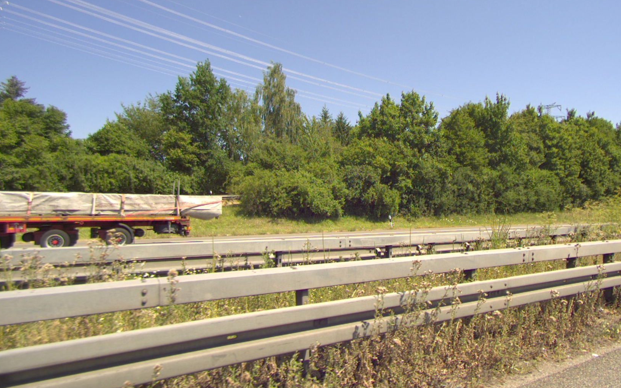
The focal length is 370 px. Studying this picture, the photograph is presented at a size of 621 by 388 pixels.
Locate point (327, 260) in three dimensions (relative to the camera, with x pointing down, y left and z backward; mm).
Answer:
(880, -246, -5166)

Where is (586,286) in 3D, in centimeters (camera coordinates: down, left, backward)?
(99, -308, -400)

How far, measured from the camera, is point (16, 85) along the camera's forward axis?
6919 cm

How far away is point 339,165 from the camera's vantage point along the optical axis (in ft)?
111

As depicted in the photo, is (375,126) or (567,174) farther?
(567,174)

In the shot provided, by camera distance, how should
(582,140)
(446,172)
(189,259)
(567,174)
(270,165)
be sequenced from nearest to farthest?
(189,259)
(270,165)
(446,172)
(567,174)
(582,140)

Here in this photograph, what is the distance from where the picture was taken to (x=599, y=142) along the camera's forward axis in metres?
54.0

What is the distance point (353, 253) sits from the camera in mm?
5641

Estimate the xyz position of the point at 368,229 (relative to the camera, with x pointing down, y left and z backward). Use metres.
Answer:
(2.19, -3.74, -23.90)

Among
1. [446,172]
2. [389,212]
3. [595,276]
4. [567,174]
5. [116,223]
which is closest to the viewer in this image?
[595,276]

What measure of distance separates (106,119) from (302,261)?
4543 cm

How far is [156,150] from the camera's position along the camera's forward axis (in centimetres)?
5035

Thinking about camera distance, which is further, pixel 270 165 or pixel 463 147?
pixel 463 147

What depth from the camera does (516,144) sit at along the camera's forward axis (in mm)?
40659

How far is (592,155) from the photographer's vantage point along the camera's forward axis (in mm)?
50351

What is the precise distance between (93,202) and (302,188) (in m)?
16.3

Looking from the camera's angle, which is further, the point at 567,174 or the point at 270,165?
the point at 567,174

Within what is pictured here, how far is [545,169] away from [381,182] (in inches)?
1097

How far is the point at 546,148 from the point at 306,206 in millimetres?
34987

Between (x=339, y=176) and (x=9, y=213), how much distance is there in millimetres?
22306

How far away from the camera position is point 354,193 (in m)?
31.0

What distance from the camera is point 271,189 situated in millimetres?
27975

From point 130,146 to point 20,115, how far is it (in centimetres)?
957
